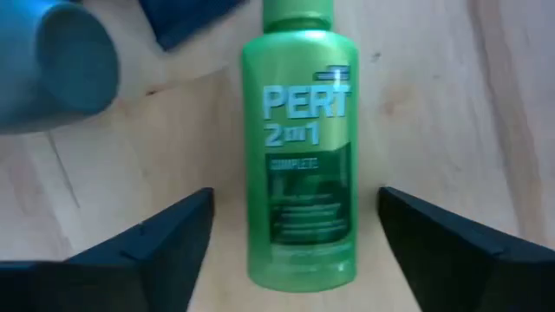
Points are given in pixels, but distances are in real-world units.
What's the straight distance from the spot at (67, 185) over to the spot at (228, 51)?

7.9 centimeters

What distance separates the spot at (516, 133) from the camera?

9.3 centimeters

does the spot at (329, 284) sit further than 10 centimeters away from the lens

no

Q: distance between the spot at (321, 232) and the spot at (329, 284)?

1.6 centimeters

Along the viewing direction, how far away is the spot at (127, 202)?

10.6 centimeters

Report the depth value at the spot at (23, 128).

7.8 centimeters

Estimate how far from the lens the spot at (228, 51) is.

9.5 centimeters

